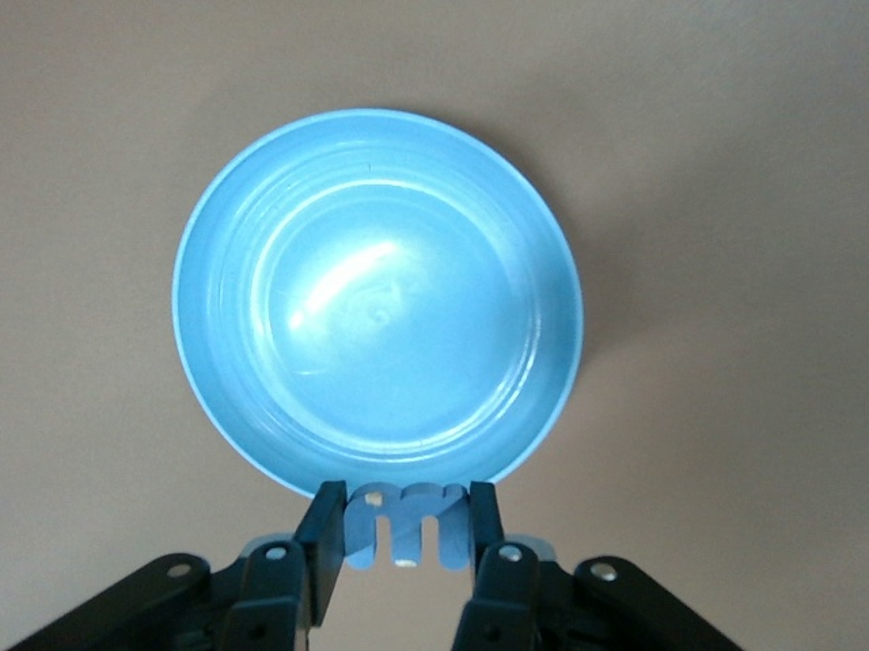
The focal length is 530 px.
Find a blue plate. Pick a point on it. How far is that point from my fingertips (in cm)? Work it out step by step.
Where the fingertips would meet: pixel (405, 530), depth: about 16.4 cm
Blue plate: pixel (378, 305), depth: about 27.3 cm
Forward = object depth - fingertip depth = 27.3 - 16.4 = 10.9 cm
Right of the fingertips: about -2.1 cm
Down from the fingertips: about -7.5 cm
Total distance = sqrt(forward^2 + right^2 + down^2) = sqrt(10.9^2 + (-2.1)^2 + (-7.5)^2) = 13.4 cm
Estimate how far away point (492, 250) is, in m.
0.260
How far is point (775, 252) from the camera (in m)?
0.254
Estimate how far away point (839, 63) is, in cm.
23.1
